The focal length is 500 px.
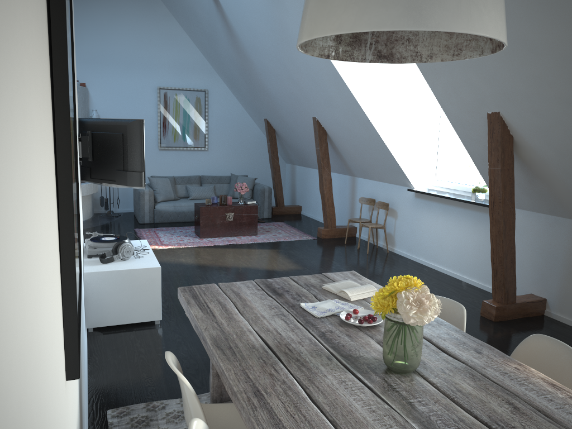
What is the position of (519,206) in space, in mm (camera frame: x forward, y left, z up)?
(4910, -2317, 80)

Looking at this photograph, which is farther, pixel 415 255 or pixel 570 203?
pixel 415 255

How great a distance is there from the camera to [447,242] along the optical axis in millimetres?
5963

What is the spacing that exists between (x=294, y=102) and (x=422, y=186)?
7.94 ft

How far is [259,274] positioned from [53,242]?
493cm

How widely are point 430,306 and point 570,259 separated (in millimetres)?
3405

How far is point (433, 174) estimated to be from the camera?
645 centimetres

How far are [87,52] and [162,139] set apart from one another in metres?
2.00

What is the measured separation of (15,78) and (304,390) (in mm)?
1509

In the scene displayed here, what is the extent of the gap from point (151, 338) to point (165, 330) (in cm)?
18

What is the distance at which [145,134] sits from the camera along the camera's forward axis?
31.2 feet

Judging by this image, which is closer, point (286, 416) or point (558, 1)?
point (286, 416)

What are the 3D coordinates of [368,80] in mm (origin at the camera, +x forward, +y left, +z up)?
(6003, -1005, 1628)

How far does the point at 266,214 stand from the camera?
30.6 feet

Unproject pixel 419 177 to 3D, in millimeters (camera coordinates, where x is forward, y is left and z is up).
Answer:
(6517, -1753, 489)

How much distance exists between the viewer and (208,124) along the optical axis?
994 centimetres

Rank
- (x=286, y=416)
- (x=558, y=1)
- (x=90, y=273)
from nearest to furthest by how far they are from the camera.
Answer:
(x=286, y=416) → (x=558, y=1) → (x=90, y=273)

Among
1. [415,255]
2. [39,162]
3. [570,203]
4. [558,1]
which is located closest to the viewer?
[39,162]

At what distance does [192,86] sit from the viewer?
9.70 metres

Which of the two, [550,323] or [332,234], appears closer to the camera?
[550,323]

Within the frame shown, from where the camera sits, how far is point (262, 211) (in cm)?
929

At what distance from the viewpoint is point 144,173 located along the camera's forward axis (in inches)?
177

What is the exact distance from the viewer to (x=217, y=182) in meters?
9.53
